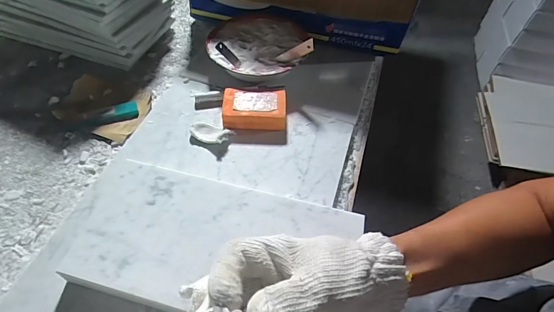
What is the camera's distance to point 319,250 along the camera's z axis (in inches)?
9.50

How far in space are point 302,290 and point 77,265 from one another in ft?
0.86

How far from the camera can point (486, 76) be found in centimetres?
166.9

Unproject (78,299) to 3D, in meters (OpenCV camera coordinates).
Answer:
(-0.214, 0.155, 0.360)

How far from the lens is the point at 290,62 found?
1.778ft

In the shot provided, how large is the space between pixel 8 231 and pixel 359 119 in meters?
0.51

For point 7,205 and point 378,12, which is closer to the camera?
point 7,205

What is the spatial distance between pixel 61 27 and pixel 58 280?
1.457 ft

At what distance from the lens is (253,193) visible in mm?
413

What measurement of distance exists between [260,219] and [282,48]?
0.30 m

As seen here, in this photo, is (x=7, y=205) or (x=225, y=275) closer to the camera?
(x=225, y=275)

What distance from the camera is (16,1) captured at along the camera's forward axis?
22.64 inches

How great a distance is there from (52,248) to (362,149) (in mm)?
429

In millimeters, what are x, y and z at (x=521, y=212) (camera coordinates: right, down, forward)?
(214, 50, 320)

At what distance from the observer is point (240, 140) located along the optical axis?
49.9 cm

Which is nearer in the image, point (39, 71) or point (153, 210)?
point (153, 210)

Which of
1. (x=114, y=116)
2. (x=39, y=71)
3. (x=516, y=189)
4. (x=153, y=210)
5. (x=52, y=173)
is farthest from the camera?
(x=39, y=71)

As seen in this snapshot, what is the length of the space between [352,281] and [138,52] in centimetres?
55.1

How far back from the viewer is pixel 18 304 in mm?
347

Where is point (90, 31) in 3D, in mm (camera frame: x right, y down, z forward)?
(-310, -206, 546)

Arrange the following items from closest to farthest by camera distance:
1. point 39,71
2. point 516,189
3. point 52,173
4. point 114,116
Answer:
point 516,189
point 52,173
point 114,116
point 39,71

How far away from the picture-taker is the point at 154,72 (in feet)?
1.98

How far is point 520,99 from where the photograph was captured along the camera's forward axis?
1.49 meters
